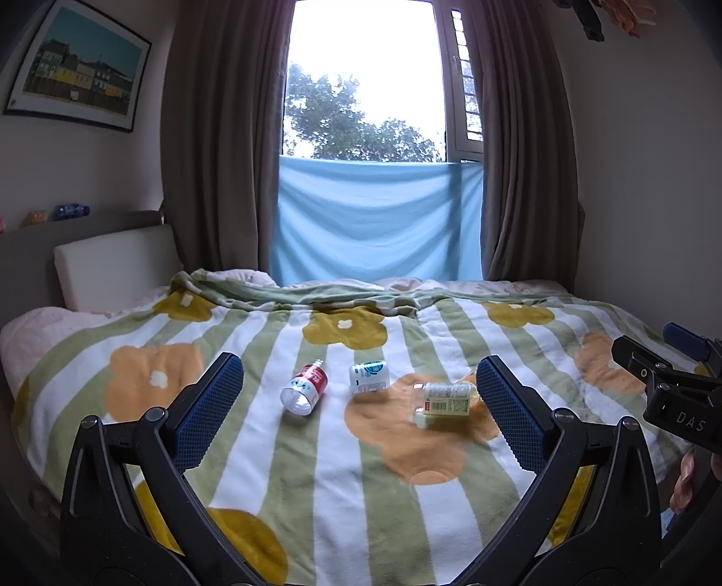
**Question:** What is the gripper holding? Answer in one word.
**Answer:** Nothing

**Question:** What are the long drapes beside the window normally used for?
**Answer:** Blocking light and giving privacy

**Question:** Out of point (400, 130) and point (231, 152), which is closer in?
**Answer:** Comparing how far point (400, 130) and point (231, 152) are from the camera, the nearer is point (231, 152).

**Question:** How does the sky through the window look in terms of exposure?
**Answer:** Overexposed, nearly pure white

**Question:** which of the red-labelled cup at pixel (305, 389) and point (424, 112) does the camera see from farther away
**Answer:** Of the two, the red-labelled cup at pixel (305, 389) and point (424, 112), the farther is point (424, 112).

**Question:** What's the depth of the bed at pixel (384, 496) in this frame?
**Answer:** Looking through the camera, the bed at pixel (384, 496) is about 0.31 m away.

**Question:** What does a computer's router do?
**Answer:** Directs data between networks

